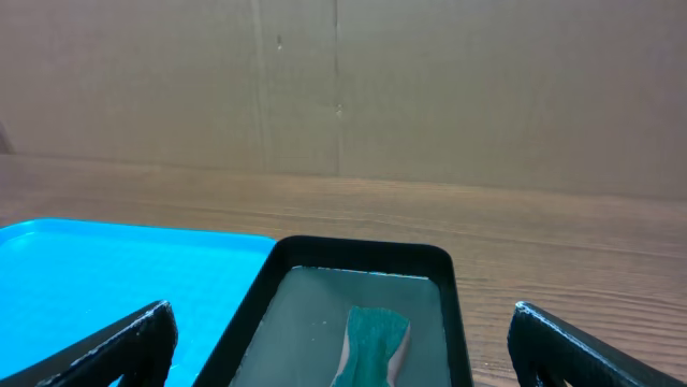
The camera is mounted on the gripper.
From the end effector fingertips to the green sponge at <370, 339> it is 20.4 centimeters.
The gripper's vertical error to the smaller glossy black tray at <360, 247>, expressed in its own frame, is 14.6 centimeters down.
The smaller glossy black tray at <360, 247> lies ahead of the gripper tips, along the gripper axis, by 25.5 centimeters.
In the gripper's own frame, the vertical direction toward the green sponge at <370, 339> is down.
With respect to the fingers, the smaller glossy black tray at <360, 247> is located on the right.
